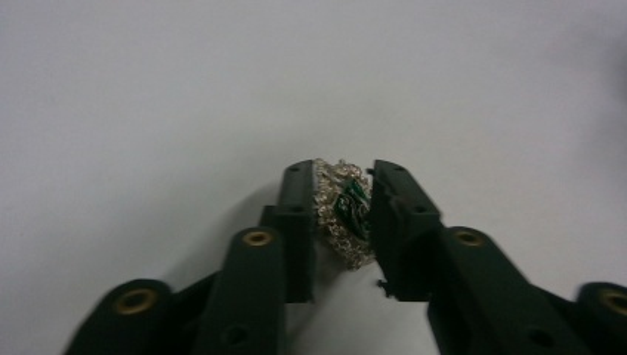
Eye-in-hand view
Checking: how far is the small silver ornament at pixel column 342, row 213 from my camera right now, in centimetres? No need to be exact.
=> 9 centimetres.
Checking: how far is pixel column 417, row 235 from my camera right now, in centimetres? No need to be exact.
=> 7 centimetres.
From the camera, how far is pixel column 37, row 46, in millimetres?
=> 133 millimetres.
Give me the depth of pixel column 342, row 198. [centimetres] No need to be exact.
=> 9 centimetres.
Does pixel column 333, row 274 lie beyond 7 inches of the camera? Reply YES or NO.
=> NO.
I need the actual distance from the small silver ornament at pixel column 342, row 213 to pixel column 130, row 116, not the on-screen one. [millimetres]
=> 93 millimetres.
